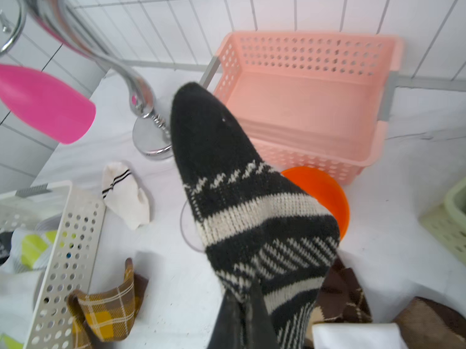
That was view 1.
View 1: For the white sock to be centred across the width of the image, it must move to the right.
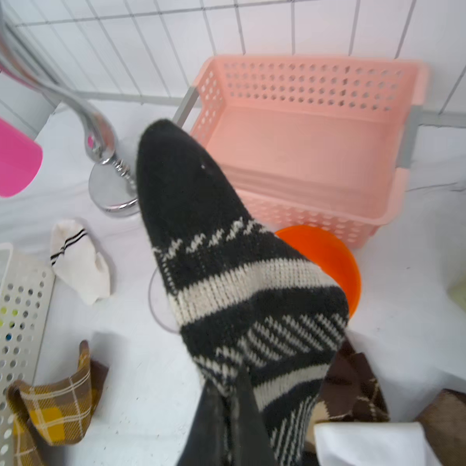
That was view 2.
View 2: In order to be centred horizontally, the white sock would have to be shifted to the right.
